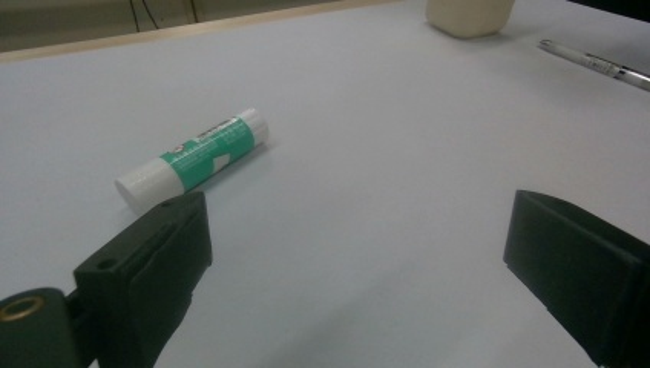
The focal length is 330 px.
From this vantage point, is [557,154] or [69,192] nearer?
[69,192]

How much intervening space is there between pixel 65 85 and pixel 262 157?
0.211m

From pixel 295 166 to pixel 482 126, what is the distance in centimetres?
15.4

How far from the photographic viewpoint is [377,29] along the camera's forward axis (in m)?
0.411

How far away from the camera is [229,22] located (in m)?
0.479

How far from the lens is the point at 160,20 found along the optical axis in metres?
1.298

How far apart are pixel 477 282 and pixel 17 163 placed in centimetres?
29.4

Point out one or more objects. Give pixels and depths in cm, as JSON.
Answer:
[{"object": "white cap", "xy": [155, 184], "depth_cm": 18.2}]

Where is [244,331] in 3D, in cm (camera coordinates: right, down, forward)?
(-3.6, 6.5, 14.6)

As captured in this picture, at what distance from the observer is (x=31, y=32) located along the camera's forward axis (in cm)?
112.4

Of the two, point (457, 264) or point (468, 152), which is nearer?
point (457, 264)

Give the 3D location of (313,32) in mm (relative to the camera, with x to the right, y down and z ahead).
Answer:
(-14, -182, 400)

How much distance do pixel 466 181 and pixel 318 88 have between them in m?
0.155

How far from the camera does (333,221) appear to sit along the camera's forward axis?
192mm

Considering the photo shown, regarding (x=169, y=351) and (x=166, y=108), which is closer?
(x=169, y=351)

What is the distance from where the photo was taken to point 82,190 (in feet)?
0.668

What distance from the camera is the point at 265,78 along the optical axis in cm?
31.2

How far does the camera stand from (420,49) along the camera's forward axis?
37.0 centimetres
